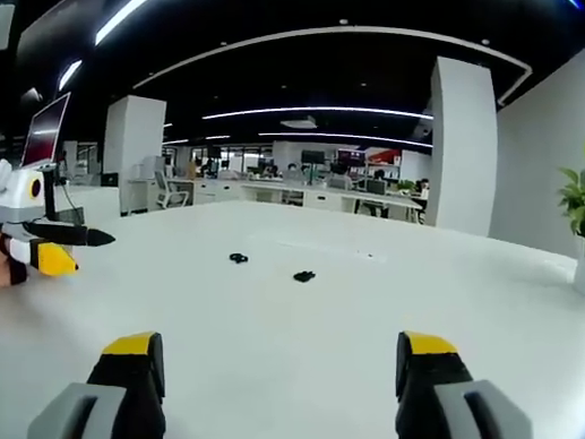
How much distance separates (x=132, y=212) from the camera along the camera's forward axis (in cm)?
399.2

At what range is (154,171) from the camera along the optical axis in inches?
133.55

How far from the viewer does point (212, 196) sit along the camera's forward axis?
298.0 cm

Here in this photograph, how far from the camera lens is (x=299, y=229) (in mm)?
638

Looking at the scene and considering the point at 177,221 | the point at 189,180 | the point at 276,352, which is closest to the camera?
the point at 276,352

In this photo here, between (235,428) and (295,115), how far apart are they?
18.096 feet

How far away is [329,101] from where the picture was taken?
426.3 cm

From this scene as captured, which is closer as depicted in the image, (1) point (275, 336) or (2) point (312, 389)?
(2) point (312, 389)

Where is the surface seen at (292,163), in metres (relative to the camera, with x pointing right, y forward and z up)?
(0.007, 5.166, 1.228)

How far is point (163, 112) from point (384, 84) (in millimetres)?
4391

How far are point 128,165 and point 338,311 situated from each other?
498.1 centimetres

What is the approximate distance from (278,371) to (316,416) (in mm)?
55

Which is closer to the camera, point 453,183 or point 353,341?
point 353,341

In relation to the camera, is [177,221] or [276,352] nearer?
[276,352]

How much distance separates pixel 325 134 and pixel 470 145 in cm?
344.4

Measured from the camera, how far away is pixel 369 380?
0.515ft

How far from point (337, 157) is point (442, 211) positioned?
3.146 m

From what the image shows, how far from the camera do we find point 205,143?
5336mm

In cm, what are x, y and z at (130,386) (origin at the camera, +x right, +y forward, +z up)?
(-5.6, 5.4, -5.7)

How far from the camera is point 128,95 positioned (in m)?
3.549

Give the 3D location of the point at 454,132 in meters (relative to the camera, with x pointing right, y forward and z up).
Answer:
(1.997, 2.332, 1.104)

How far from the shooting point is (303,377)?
16.1 cm

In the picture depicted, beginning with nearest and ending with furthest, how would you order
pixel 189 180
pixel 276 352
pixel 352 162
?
1. pixel 276 352
2. pixel 189 180
3. pixel 352 162
